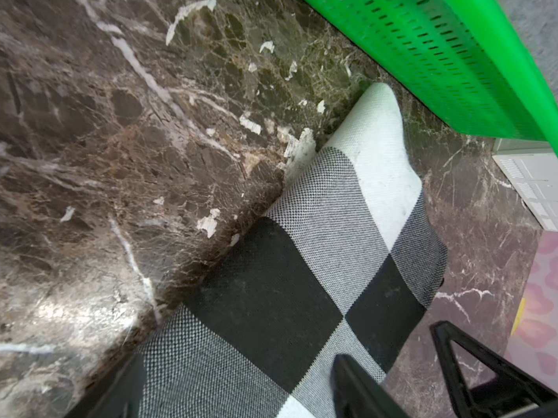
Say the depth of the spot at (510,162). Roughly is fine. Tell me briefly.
The estimated depth of the spot at (510,162) from the camera is 42 centimeters.

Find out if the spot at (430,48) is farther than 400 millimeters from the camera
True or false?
False.

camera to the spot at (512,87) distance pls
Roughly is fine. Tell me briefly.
In this image, the depth of the spot at (512,87) is roughly 20 centimeters.

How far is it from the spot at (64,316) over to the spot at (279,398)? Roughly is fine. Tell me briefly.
Between the spot at (64,316) and the spot at (279,398), the distance is 16 centimeters.

